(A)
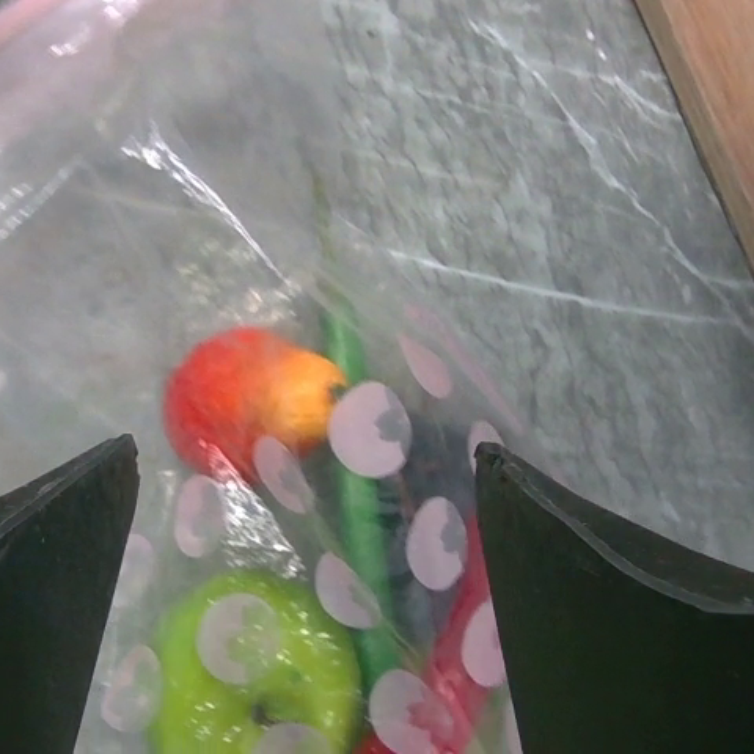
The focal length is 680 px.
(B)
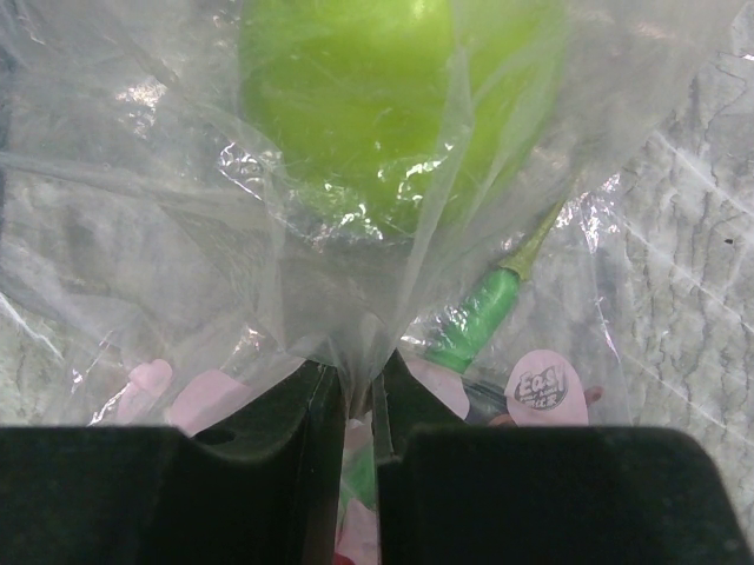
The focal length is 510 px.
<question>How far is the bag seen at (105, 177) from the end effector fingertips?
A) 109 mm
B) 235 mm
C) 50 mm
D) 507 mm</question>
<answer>A) 109 mm</answer>
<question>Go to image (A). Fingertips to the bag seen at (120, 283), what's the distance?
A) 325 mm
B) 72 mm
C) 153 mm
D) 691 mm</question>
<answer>C) 153 mm</answer>
